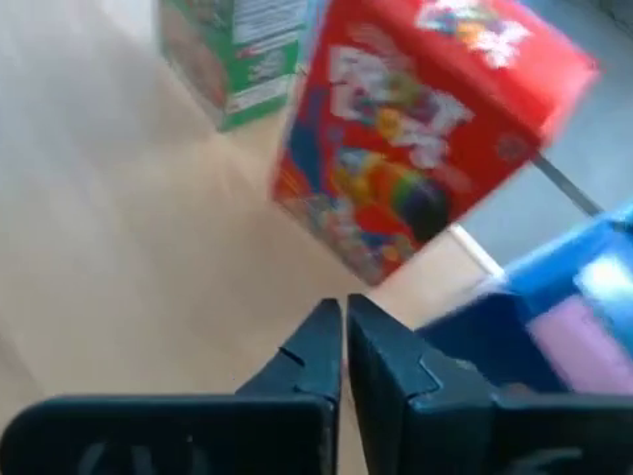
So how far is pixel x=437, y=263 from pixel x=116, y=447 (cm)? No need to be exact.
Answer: 20 cm.
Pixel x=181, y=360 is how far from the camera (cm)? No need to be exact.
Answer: 17 cm.
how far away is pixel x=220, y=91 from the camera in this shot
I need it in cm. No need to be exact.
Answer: 20 cm.
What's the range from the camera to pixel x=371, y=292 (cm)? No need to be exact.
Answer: 21 cm.
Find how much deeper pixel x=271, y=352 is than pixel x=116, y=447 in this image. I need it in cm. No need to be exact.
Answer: 15 cm.
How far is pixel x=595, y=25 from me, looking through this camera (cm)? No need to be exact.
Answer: 213 cm.
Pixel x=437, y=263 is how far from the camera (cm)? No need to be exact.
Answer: 22 cm.
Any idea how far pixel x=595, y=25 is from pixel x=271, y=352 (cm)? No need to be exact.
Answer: 263 cm.
